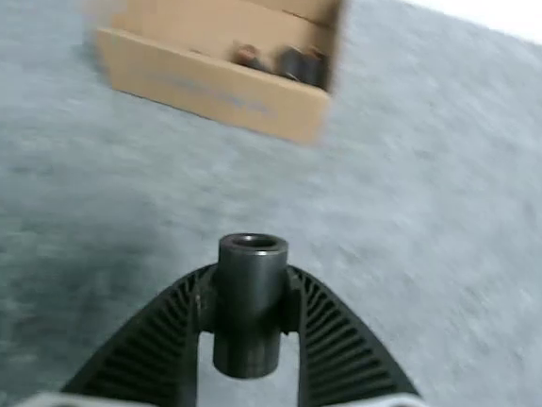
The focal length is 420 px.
which is nearer, pixel (418, 116) or pixel (191, 139)
Reply in plain English. Pixel (191, 139) is closer to the camera.
Which one is farther, camera-wise: pixel (412, 85) or pixel (123, 372)? Reply in plain English. Pixel (412, 85) is further away.
Tell me the distance from the viewpoint to pixel (388, 114). Reply in plain English. It's 32.5 cm away.
Which is nearer to us in this shot, pixel (55, 389) or pixel (286, 40)? Reply in plain English. Looks like pixel (55, 389).
